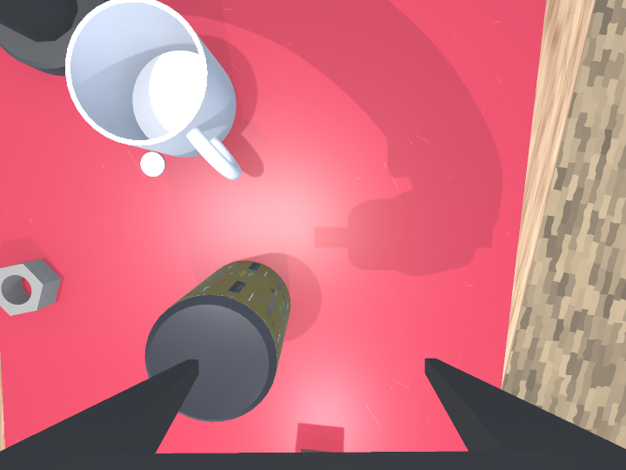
To line up with the coin near (153, 164), the gripper must shift left.
Relative to the jaws, the side-to-side position of the can near (224, 339) is 0.047 metres left.
Depth aside, aligning with the mug near (151, 83) needs a move of 0.124 metres left and 0.141 metres up.
The side of the gripper that the nut near (38, 281) is on is the left.
The lateral offset of the surface at (239, 389) from the gripper fingertips is 0.040 metres left.
The horizontal and vertical correction to target the surface at (189, 37) is 0.081 metres left and 0.158 metres up.
